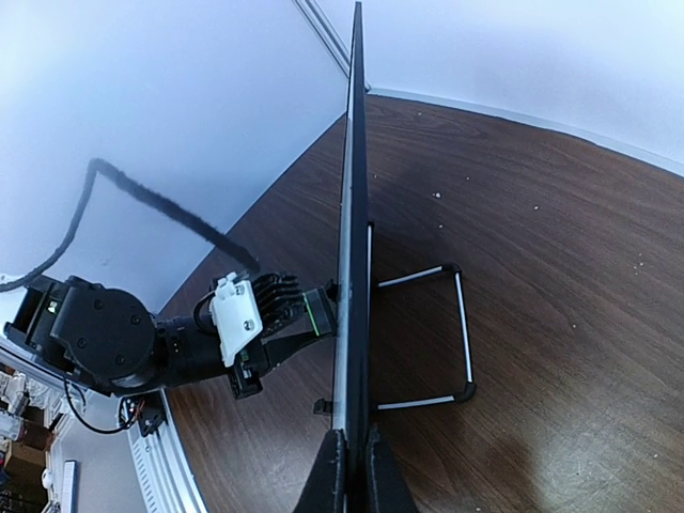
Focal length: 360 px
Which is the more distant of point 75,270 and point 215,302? Point 75,270.
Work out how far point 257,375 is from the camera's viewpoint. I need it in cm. 27.2 centimeters.
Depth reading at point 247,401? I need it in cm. 44.8 centimeters.
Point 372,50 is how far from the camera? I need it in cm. 65.4 centimeters.
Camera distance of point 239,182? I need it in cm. 75.1 centimeters.
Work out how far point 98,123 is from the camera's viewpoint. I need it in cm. 52.7 centimeters.
